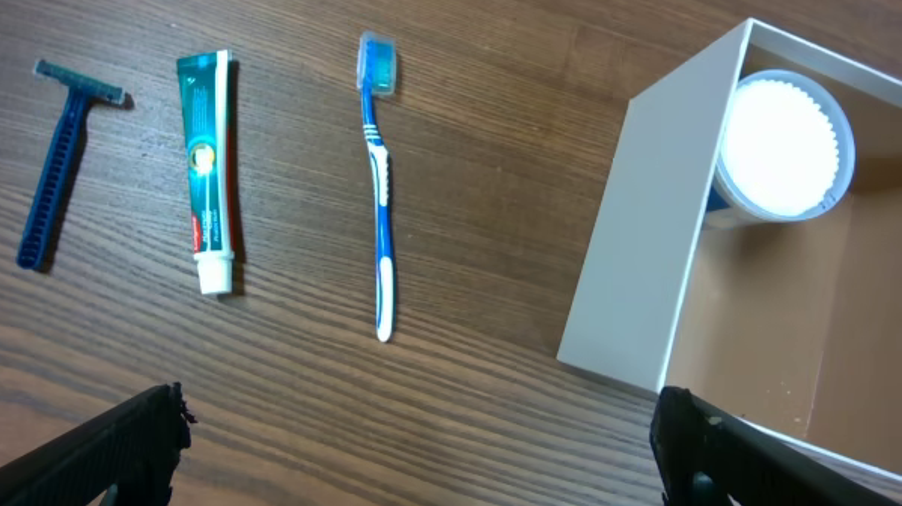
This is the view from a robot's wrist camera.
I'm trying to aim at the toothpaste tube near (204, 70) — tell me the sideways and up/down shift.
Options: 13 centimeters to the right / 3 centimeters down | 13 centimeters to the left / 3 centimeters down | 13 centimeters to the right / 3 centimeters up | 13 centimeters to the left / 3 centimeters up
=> 13 centimeters to the left / 3 centimeters up
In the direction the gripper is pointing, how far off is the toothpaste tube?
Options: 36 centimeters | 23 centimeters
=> 23 centimeters
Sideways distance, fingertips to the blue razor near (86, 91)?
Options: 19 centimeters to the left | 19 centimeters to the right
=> 19 centimeters to the left
